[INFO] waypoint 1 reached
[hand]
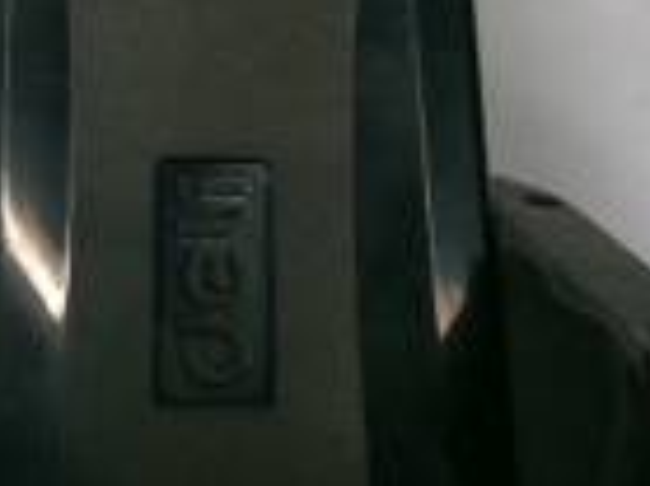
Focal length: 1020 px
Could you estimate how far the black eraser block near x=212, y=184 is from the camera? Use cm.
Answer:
7.8 centimeters
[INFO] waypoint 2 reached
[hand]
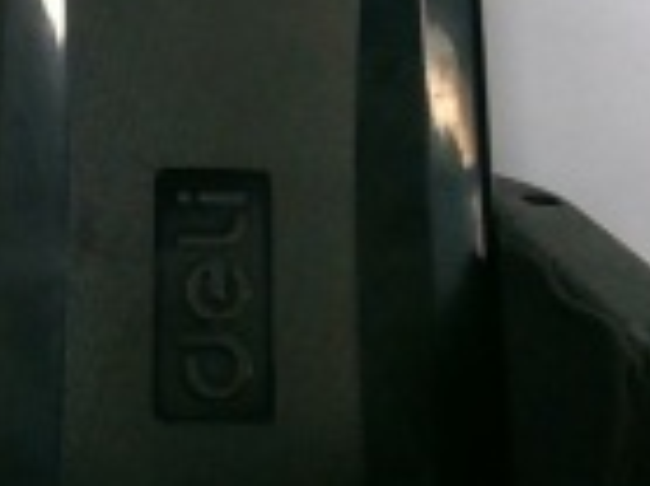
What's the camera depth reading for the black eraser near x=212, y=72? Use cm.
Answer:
7.7 centimeters
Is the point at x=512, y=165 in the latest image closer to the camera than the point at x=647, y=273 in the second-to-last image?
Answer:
No
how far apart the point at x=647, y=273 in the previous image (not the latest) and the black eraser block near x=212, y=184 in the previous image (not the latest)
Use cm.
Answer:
3.1 centimeters
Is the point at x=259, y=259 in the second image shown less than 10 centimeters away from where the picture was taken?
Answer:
Yes
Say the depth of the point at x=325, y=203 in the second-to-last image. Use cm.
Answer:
8.0 centimeters
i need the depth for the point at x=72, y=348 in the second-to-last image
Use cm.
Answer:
7.3 centimeters
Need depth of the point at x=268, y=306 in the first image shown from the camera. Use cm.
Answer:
7.7 centimeters
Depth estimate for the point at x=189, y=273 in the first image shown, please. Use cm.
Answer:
7.6 centimeters
